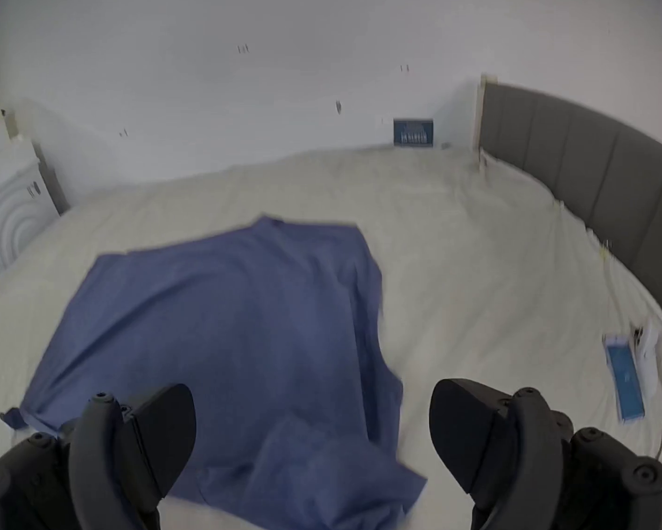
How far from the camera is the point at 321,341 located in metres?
0.34

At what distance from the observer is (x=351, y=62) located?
2.655 feet

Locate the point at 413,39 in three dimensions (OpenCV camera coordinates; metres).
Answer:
(0.332, -0.859, 0.745)

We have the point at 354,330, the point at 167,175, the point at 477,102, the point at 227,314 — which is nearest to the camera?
the point at 354,330

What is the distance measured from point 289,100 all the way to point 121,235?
76.8cm

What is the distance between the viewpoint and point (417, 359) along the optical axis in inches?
12.29

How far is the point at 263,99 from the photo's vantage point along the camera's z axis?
877 millimetres

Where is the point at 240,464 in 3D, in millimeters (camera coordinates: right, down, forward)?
(-92, 213, 220)

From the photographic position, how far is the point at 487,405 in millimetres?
67

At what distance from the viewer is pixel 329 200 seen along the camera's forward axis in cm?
63.2

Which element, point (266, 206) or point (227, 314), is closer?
point (227, 314)

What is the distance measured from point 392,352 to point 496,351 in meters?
0.14

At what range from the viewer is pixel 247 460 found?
224mm

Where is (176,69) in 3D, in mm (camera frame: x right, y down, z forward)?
(-602, -778, 743)

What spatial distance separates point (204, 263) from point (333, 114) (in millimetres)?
792

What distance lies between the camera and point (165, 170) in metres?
1.01

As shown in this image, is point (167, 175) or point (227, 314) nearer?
point (227, 314)

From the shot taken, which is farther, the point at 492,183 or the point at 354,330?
the point at 492,183

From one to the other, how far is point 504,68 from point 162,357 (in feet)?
4.88

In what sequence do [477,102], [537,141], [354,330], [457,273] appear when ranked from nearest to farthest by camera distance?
[354,330], [457,273], [537,141], [477,102]

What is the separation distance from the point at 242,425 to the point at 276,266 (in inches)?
10.18

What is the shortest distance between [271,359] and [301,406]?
0.254 feet

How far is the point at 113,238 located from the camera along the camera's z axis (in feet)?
1.95
